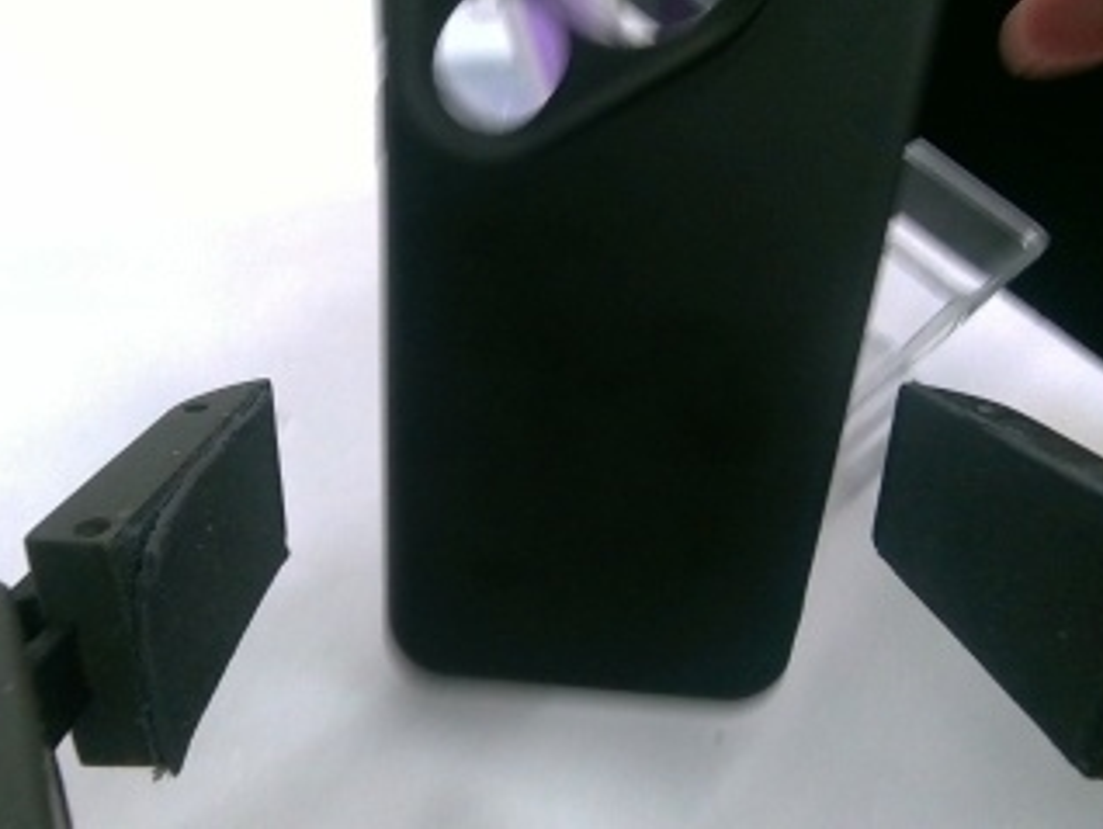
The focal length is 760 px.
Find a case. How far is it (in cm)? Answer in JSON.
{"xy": [636, 393], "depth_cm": 11.7}
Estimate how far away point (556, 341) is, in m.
0.115
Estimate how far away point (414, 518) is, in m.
0.125
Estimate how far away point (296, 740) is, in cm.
15.4
